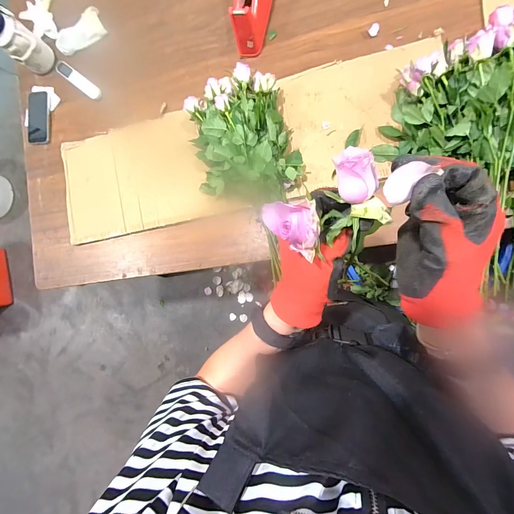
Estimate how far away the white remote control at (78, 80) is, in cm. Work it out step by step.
Edge pixels: (56, 63), (100, 98)
Real size parallel to the image plane ≈ 18.3 cm
Apparent size = √((100 − 56)² + (98 − 63)²) = 56 px
Focal length ≈ 260 px
Depth = focal length × real size / apparent size = 260 × 18.3 / 56 = 85.0 cm
